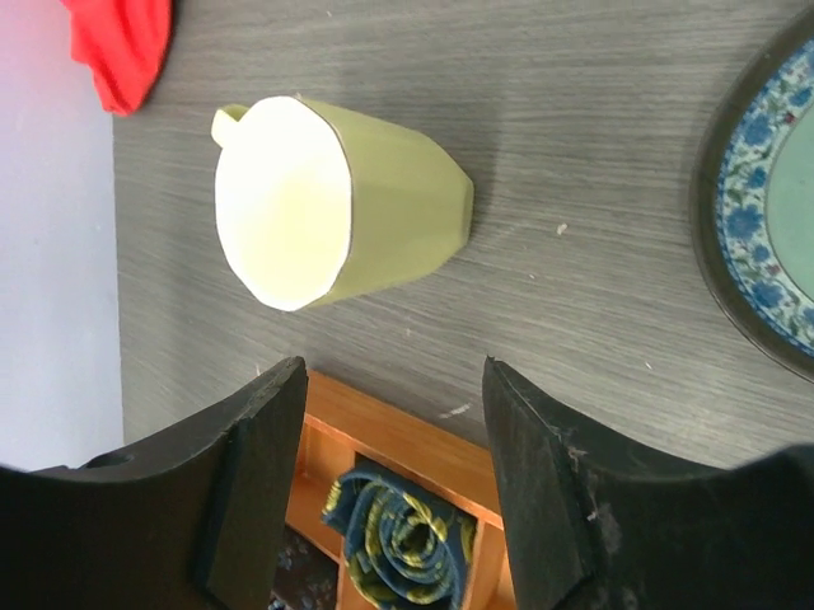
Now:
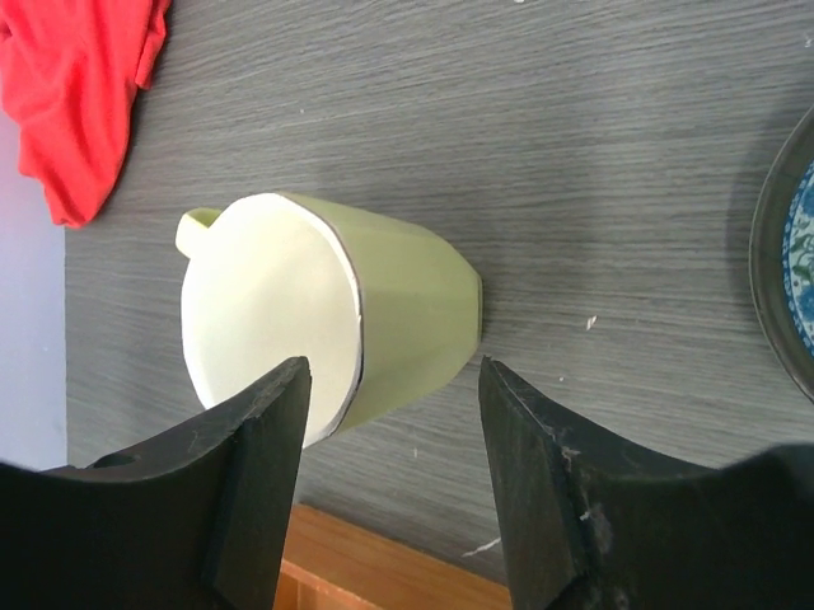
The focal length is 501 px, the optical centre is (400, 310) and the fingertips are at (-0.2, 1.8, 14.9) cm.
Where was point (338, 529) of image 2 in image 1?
[341, 390]
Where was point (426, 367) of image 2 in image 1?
[414, 258]
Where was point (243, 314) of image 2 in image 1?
[267, 198]
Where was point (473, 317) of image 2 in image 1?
[461, 216]
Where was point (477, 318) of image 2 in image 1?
[466, 219]
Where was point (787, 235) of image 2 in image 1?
[726, 161]
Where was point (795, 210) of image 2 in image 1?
[737, 139]
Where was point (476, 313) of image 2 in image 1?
[465, 215]
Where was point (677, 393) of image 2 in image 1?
[622, 293]
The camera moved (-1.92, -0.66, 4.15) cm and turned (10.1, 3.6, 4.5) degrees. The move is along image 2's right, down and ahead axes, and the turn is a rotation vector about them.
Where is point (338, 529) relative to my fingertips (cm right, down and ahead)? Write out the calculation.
Match in image 1: (341, 390)
Lens distortion: small
With the camera's turn undone = (341, 390) rotated by (-10.1, -3.6, -4.5) degrees = (316, 491)
Disparity in y = 491 - 529 = -38 px
Pixels from centre = 491 - 310 = 181 px
Depth = (focal length · move down - pixels from centre · move ahead) / disparity = (501 · (-0.66) - 181 · 4.15) / (-38) = (-330.66 - 751.15) / (-38) = -1081.81 / (-38) = 28.5 cm
Right of the camera = (x - centre x) · depth / focal length = (338 - 400) · 28.5 / 501 = -3.5 cm
Down from the camera = (y - centre y) · depth / focal length = (529 - 310) · 28.5 / 501 = 12.5 cm
From the fingertips = (right, down, depth) - fingertips = (-3.5, 12.5, 28.5) - (-0.2, 1.8, 14.9) = (-3.3, 10.7, 13.6) cm
Between the fingers? no
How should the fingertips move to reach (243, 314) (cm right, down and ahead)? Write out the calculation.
Match in image 1: (267, 198)
Lens distortion: small
With the camera's turn undone = (267, 198) rotated by (-10.1, -3.6, -4.5) degrees = (231, 299)
Disparity in y = 299 - 314 = -15 px
Pixels from centre = 299 - 310 = -11 px
Depth = (focal length · move down - pixels from centre · move ahead) / disparity = (501 · (-0.66) - (-11) · 4.15) / (-15) = (-330.66 - (-45.65)) / (-15) = -285.01 / (-15) = 19.0 cm
Right of the camera = (x - centre x) · depth / focal length = (243 - 400) · 19.0 / 501 = -6.0 cm
Down from the camera = (y - centre y) · depth / focal length = (314 - 310) · 19.0 / 501 = 0.2 cm
From the fingertips = (right, down, depth) - fingertips = (-6.0, 0.2, 19.0) - (-0.2, 1.8, 14.9) = (-5.8, -1.6, 4.1) cm
Between the fingers? no
